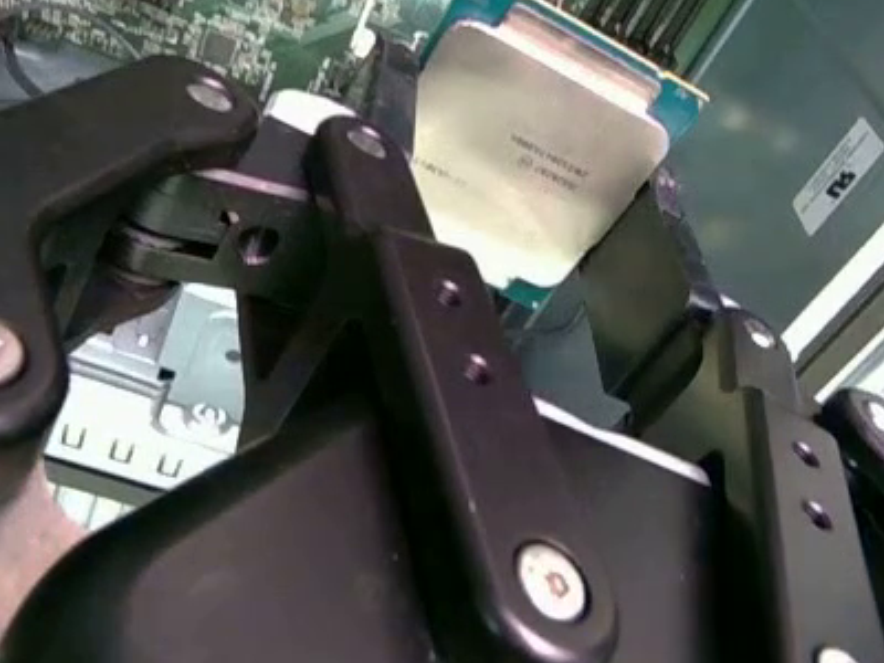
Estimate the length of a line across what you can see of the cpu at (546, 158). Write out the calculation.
Real span ≈ 4.2 cm
Edges: (419, 80), (626, 207)
Span in pixels = √((626 - 419)² + (207 - 80)²) = 243 px
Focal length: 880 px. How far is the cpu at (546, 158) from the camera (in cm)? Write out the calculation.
Distance from the camera = focal length · real span / span in pixels = 880 · 4.2 / 243 = 15.2 cm
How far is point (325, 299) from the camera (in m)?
0.095
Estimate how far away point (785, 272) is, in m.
0.228
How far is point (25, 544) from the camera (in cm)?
6.1
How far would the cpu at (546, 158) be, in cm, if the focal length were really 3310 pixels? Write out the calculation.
Distance from the camera = focal length · real span / span in pixels = 3310 · 4.2 / 243 = 57.2 cm
